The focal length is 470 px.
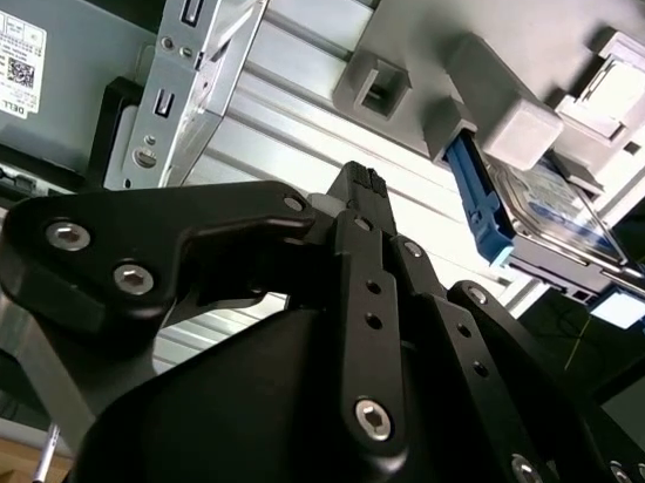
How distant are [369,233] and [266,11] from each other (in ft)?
0.83

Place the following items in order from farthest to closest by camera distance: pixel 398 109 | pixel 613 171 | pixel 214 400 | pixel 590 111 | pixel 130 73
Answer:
pixel 613 171
pixel 590 111
pixel 398 109
pixel 130 73
pixel 214 400

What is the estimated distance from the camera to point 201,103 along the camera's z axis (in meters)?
0.32

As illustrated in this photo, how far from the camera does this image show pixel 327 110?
35.3 cm

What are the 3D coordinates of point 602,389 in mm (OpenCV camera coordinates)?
(1060, 562, 1746)

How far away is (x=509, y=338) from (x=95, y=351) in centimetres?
8.6

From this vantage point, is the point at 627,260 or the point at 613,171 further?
the point at 613,171

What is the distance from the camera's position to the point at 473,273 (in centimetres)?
44.1

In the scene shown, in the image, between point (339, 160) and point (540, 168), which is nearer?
point (540, 168)

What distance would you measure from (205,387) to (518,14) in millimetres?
324

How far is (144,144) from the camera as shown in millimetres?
187

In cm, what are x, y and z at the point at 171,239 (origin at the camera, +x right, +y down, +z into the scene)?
(-2.7, 0.0, 8.4)

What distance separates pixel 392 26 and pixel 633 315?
23.1cm

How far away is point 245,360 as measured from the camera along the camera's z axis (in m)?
0.07

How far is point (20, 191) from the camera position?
21.0cm

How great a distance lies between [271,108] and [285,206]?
262 mm

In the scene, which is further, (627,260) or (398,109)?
(398,109)

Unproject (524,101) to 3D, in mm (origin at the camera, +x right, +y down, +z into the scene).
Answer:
(88, -61, 196)

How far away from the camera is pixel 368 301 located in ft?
0.30

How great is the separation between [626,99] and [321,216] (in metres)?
0.30

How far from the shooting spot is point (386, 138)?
1.198ft

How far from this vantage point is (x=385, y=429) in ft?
0.21

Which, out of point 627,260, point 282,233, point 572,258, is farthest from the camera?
point 627,260
